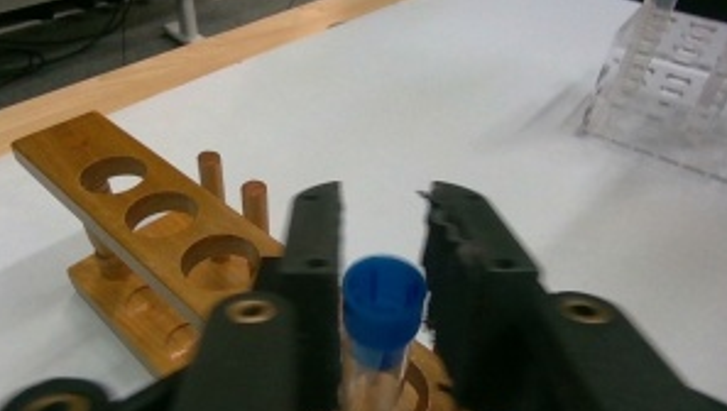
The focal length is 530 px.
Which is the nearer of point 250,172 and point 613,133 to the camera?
point 250,172

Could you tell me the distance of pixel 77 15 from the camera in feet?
6.539

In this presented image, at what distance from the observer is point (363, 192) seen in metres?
0.318

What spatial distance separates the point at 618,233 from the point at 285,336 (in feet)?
0.933

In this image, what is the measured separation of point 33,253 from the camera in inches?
10.38

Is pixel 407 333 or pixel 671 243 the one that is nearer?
pixel 407 333

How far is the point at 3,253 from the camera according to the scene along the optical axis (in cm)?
26.2

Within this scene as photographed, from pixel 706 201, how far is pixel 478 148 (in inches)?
5.45

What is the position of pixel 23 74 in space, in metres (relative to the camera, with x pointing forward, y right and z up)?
(1.649, -1.096, 0.422)

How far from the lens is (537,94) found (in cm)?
42.3

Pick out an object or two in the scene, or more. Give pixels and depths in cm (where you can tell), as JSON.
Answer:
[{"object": "tube", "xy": [380, 299], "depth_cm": 9.2}, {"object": "clear rack", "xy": [725, 138]}]

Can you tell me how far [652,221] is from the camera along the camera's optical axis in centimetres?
31.3

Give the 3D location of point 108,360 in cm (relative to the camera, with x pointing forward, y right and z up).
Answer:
(22.0, -10.9, -6.7)

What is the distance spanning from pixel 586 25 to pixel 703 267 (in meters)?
0.326

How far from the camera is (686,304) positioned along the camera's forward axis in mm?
267

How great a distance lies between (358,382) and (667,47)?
330mm

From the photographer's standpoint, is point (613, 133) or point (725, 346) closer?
point (725, 346)

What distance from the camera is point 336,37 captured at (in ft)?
1.582
